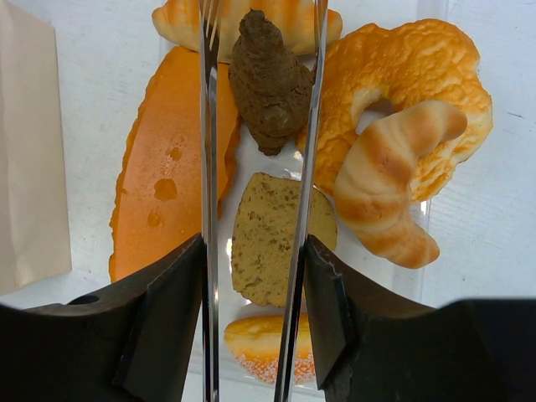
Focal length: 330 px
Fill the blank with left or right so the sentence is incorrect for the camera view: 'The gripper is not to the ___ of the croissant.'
Left
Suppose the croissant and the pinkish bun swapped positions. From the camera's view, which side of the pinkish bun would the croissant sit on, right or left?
Left
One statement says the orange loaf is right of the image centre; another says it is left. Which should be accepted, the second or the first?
The second
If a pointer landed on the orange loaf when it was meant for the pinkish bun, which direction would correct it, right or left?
Right
